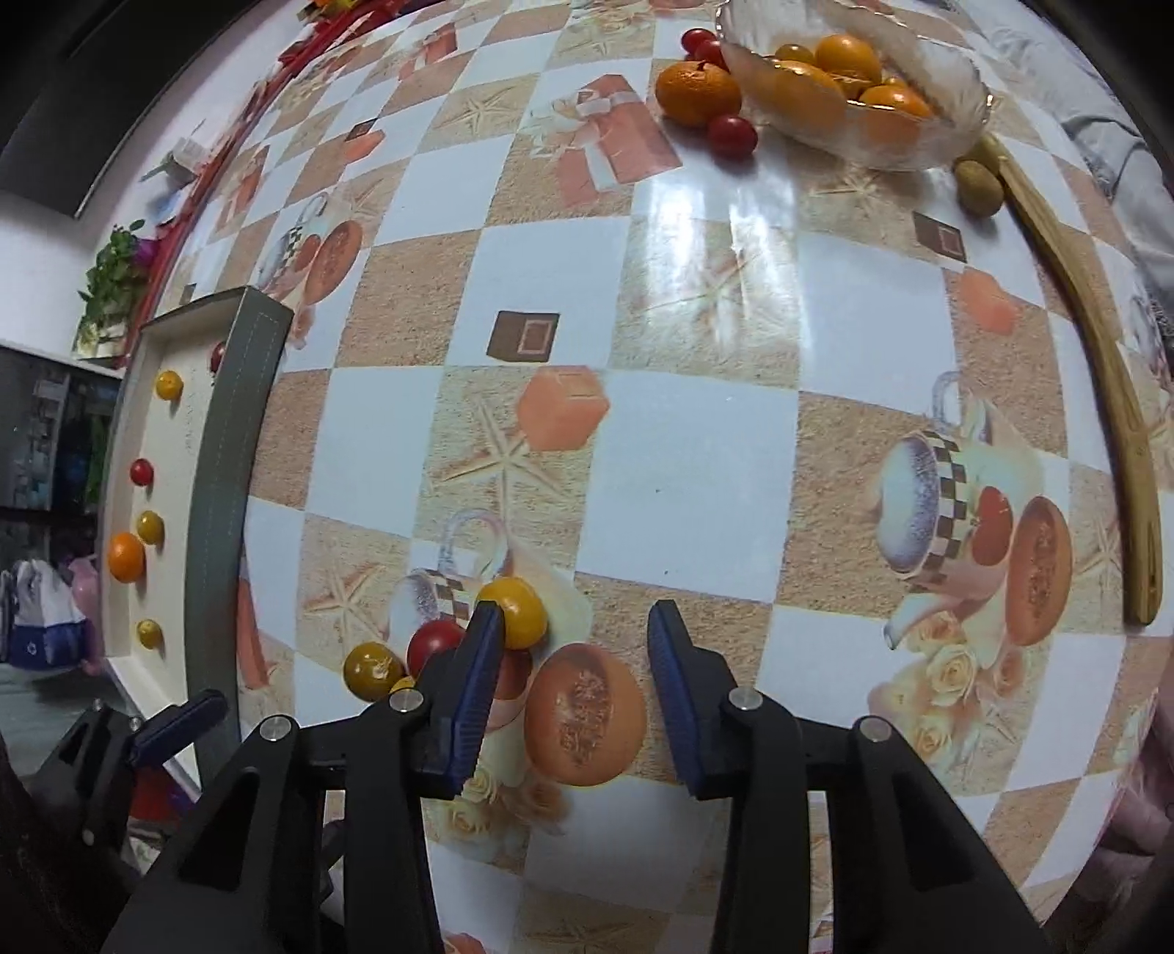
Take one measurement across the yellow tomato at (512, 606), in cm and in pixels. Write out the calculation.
Real size ≈ 2.4 cm
Edges: (496, 579), (536, 645)
Size in pixels = √((536 - 496)² + (645 - 579)²) = 77 px
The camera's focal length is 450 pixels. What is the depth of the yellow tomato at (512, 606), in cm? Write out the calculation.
Distance = focal length × real size / size in pixels = 450 × 2.4 / 77 = 14.0 cm
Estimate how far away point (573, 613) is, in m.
0.141
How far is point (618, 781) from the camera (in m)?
0.131
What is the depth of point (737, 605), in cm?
12.7
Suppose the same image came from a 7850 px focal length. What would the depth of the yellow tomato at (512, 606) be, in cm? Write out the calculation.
Distance = focal length × real size / size in pixels = 7850 × 2.4 / 77 = 244.7 cm
